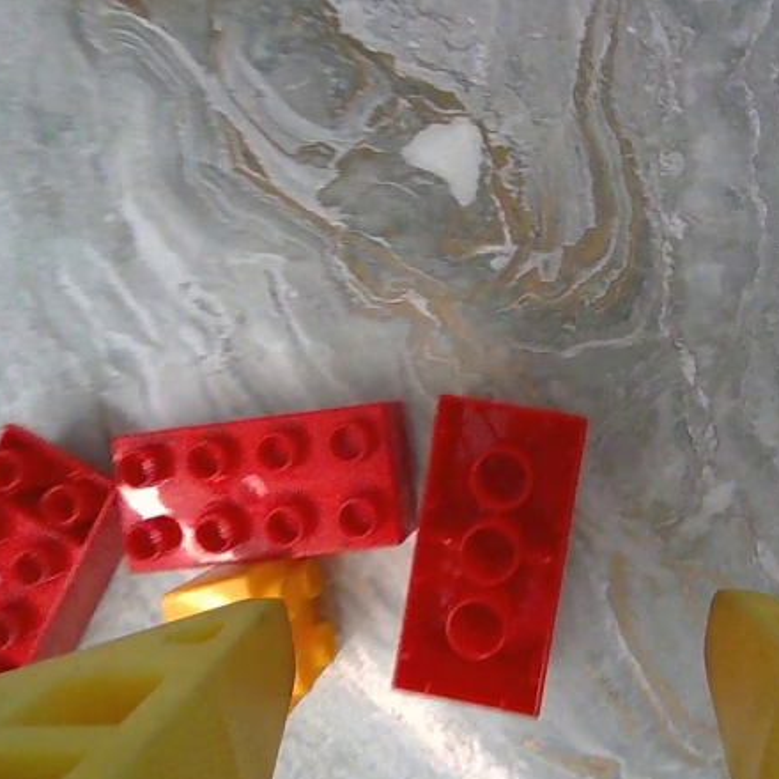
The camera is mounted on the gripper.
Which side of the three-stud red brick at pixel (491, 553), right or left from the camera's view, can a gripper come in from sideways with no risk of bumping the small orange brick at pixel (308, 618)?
right

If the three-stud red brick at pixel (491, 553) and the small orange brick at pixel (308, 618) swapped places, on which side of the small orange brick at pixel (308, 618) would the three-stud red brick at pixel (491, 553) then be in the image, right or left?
left

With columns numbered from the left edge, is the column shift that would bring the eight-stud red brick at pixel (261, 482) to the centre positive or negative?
positive

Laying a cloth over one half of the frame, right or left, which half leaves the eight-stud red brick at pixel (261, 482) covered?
left

